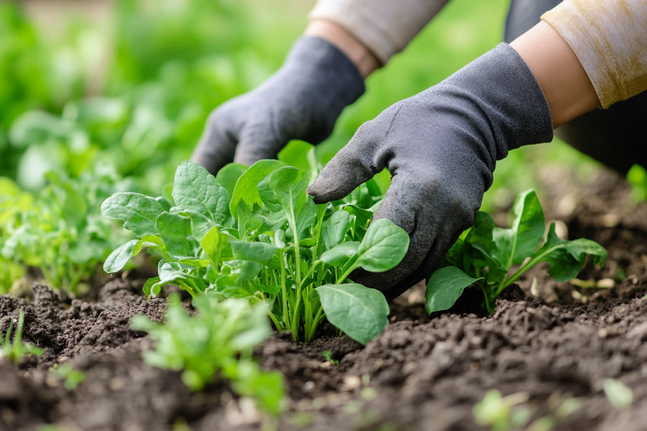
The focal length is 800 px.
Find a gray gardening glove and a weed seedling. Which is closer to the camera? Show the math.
Gray gardening glove: pixel (440, 158), depth ≈ 54.2 cm
Weed seedling: pixel (507, 254), depth ≈ 60.0 cm
Comparison: 54.2 < 60.0
Answer: gray gardening glove
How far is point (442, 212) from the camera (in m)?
0.533
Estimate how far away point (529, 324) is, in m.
0.496
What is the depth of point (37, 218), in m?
0.672
